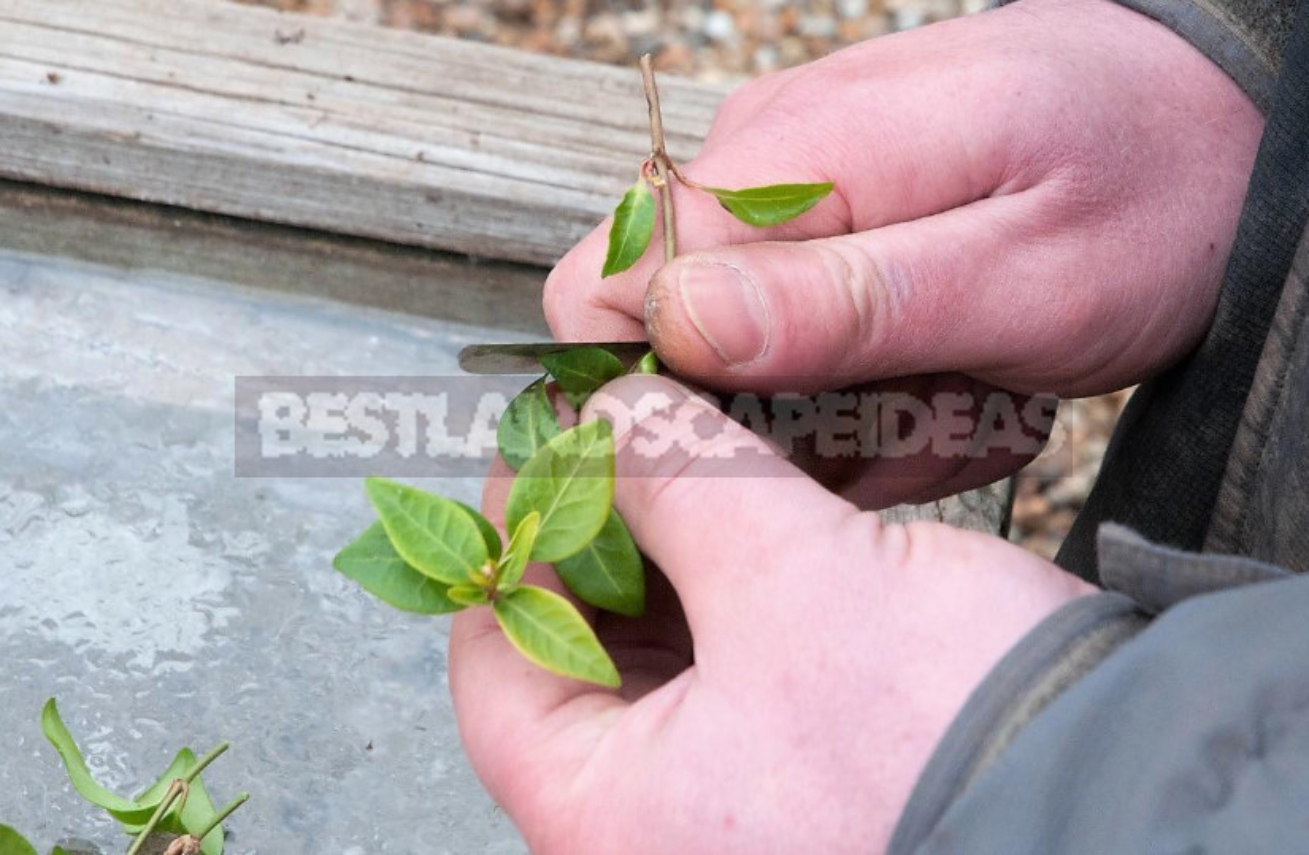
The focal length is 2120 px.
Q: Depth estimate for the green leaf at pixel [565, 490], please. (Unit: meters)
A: 0.334 m
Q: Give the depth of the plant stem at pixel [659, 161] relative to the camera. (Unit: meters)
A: 0.394 m
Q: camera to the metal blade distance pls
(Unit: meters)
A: 0.372 m
